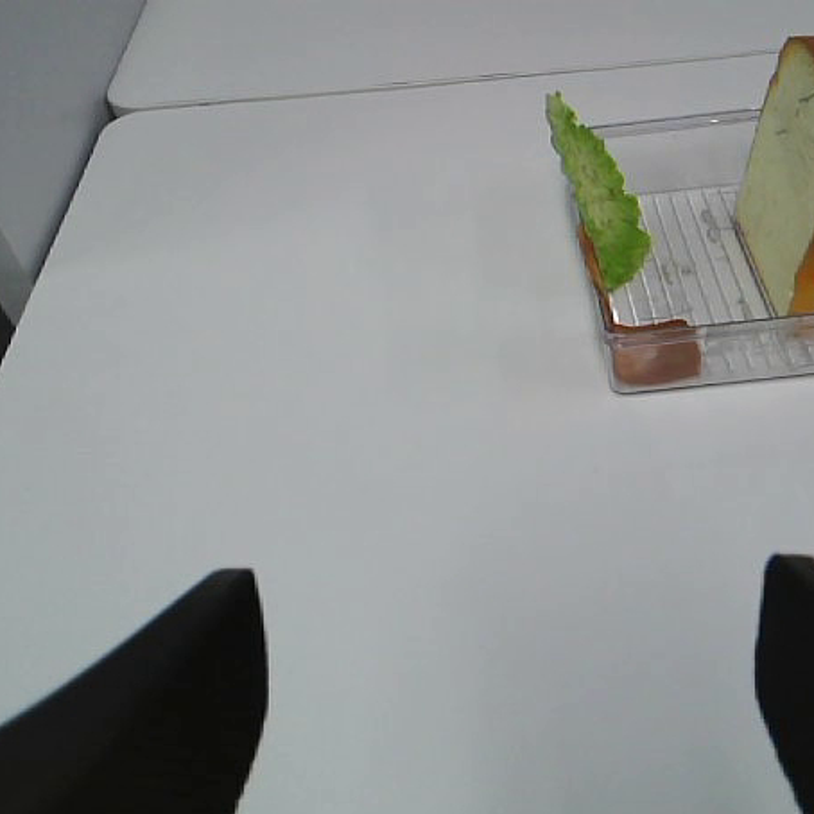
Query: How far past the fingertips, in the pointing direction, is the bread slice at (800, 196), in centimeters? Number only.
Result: 36.0
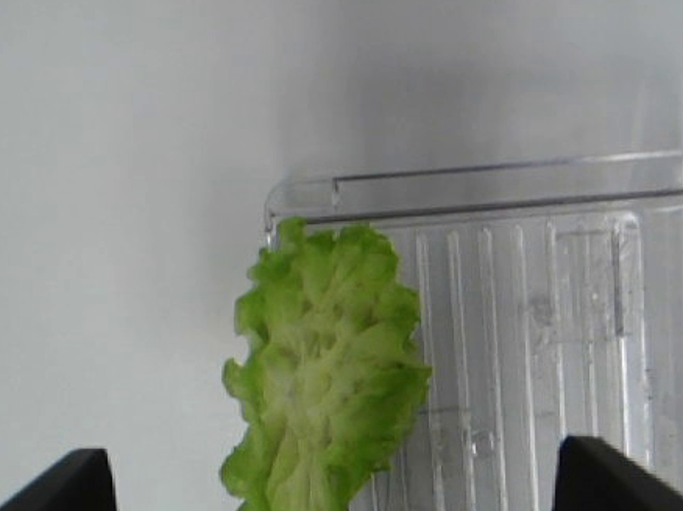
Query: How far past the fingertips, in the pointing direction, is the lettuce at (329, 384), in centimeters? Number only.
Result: 11.0
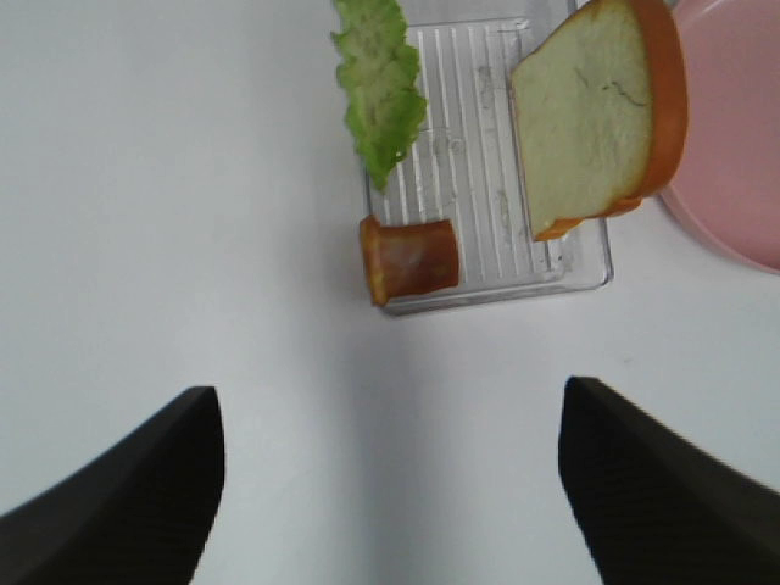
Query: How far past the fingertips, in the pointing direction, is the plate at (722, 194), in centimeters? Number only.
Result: 28.2
